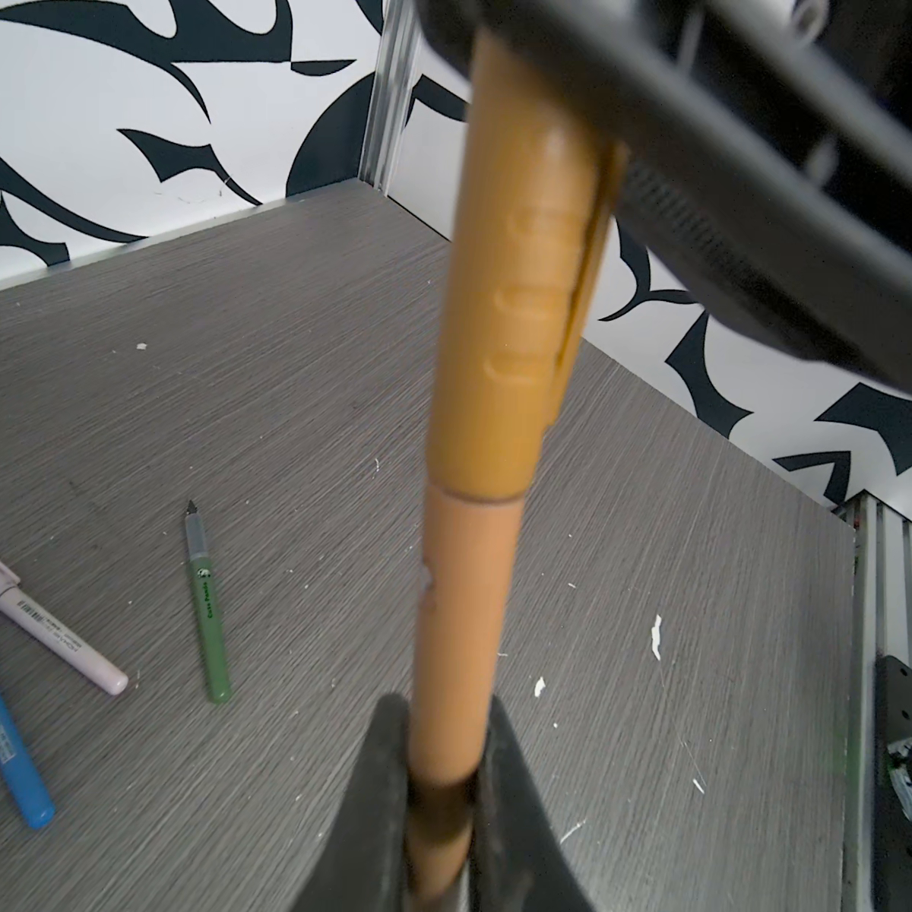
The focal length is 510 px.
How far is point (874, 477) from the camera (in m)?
0.58
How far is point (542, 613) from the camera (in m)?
0.37
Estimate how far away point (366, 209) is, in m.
0.68
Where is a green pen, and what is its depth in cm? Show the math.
Pixel: (199, 562)
Edge pixels: (189, 501), (222, 702)
Span in the image = √((222 − 189)² + (702 − 501)²) = 204 px
Physical span ≈ 12.5 cm
Depth = focal length × physical span / span in the image = 510 × 12.5 / 204 = 31.2 cm
